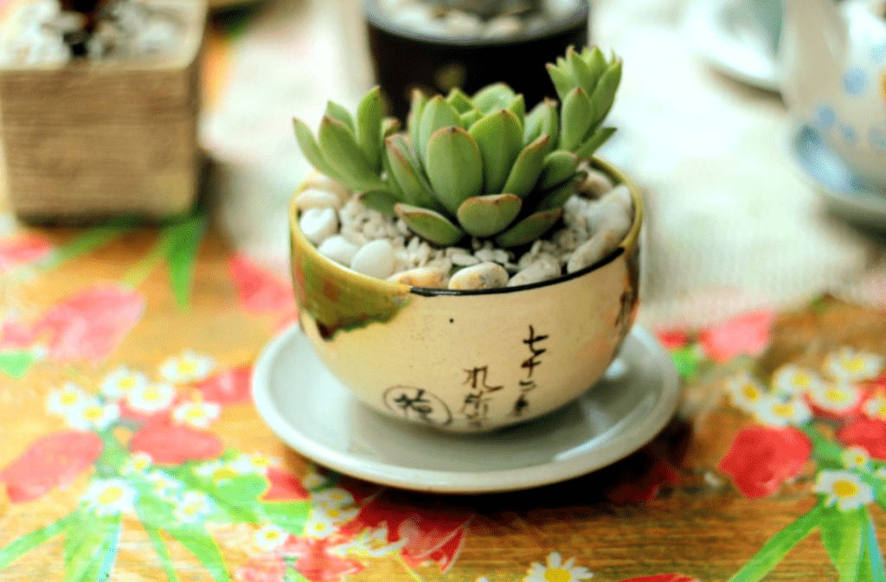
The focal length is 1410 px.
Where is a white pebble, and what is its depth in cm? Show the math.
Location: (479, 278)
Opposite edges: (449, 281), (507, 274)
Apparent size = √((507 - 449)² + (281 - 274)²) = 58 px
True size ≈ 1.9 cm
Depth = focal length · true size / apparent size = 1410 · 1.9 / 58 = 46.2 cm
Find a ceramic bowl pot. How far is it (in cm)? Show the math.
Location: (468, 335)
Opposite edges: (311, 340), (630, 327)
Apparent size = √((630 - 311)² + (340 - 327)²) = 319 px
True size ≈ 10.9 cm
Depth = focal length · true size / apparent size = 1410 · 10.9 / 319 = 48.2 cm
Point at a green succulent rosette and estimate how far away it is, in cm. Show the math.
Location: (473, 153)
Opposite edges: (322, 172), (614, 130)
Apparent size = √((614 - 322)² + (172 - 130)²) = 295 px
True size ≈ 10.2 cm
Depth = focal length · true size / apparent size = 1410 · 10.2 / 295 = 48.8 cm
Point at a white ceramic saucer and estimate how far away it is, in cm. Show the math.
Location: (462, 453)
Opposite edges: (263, 418), (664, 425)
Apparent size = √((664 - 263)² + (425 - 418)²) = 401 px
True size ≈ 14.7 cm
Depth = focal length · true size / apparent size = 1410 · 14.7 / 401 = 51.7 cm
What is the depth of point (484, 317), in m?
0.465
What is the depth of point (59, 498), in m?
0.504
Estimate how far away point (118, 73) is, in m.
0.657
